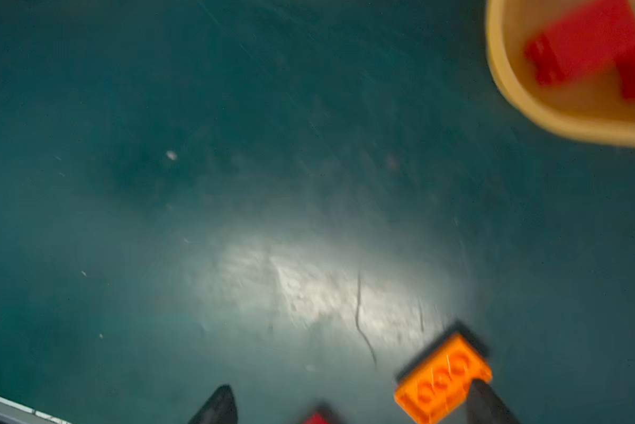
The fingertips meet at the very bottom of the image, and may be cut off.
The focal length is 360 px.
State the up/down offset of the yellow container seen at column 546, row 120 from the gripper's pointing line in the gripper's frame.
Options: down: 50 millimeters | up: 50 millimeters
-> up: 50 millimeters
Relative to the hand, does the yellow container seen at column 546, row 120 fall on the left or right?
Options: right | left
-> right
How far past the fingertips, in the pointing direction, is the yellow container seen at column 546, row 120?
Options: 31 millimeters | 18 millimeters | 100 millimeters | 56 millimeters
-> 100 millimeters
